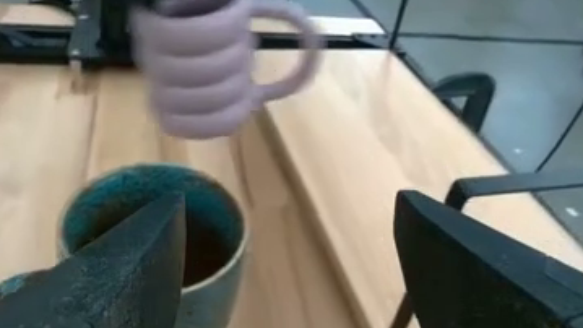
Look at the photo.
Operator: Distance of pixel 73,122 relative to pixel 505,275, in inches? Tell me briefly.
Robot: The vector from pixel 505,275 to pixel 73,122 has a length of 20.5 in.
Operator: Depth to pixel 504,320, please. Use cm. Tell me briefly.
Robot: The camera is separated from pixel 504,320 by 7.4 cm.
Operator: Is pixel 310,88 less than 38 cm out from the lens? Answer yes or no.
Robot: no
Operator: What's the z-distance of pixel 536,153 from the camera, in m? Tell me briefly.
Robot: Measured from the camera, pixel 536,153 is 2.262 m away.
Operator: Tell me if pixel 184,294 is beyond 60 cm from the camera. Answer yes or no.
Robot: no
